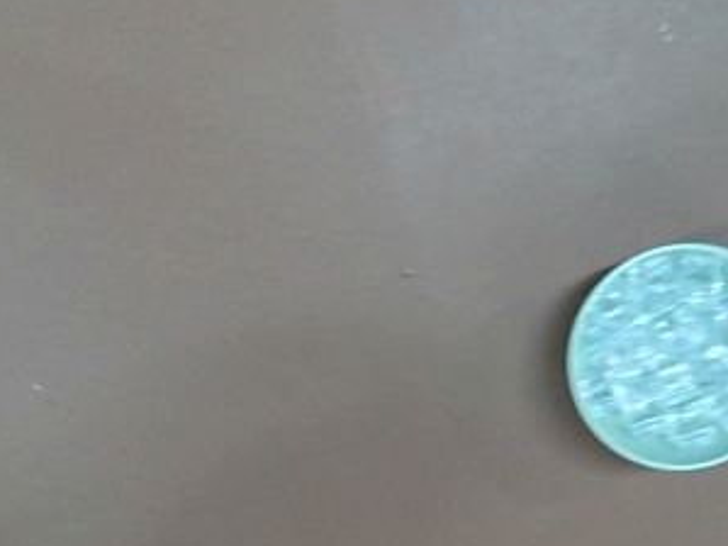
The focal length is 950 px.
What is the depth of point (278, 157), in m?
0.587
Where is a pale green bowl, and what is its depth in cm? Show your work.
Position in the image: (641, 439)
Endpoints: (685, 244), (685, 469)
Span in pixels = 469 − 244 = 225 px
Real span ≈ 13.4 cm
Depth = focal length × real span / span in pixels = 950 × 13.4 / 225 = 56.6 cm
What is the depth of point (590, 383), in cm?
56.4
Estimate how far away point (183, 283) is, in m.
0.600
